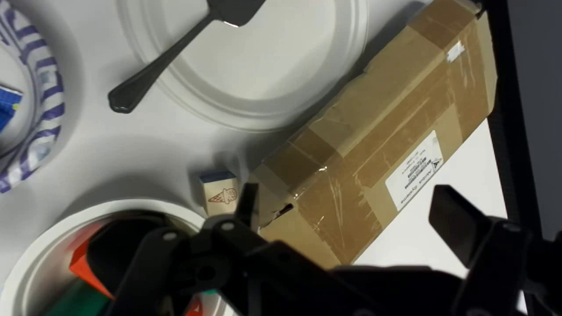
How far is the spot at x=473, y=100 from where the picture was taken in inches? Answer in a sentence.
From the look of it, the spot at x=473, y=100 is 13.1 inches from the camera.
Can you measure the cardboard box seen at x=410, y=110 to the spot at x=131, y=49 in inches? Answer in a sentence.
Taking depth into account, the cardboard box seen at x=410, y=110 and the spot at x=131, y=49 are 9.6 inches apart.
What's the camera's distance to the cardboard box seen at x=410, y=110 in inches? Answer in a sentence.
The picture puts the cardboard box seen at x=410, y=110 at a depth of 11.4 inches.
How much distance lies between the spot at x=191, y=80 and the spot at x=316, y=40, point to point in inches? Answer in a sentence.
The distance from the spot at x=191, y=80 to the spot at x=316, y=40 is 5.2 inches.
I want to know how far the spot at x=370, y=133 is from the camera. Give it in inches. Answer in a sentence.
Measured from the camera, the spot at x=370, y=133 is 10.7 inches away.
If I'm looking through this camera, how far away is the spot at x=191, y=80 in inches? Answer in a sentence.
The spot at x=191, y=80 has a depth from the camera of 10.8 inches.
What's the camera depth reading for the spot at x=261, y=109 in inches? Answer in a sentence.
The estimated depth of the spot at x=261, y=109 from the camera is 12.0 inches.
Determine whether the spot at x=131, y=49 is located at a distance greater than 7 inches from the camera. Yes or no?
yes
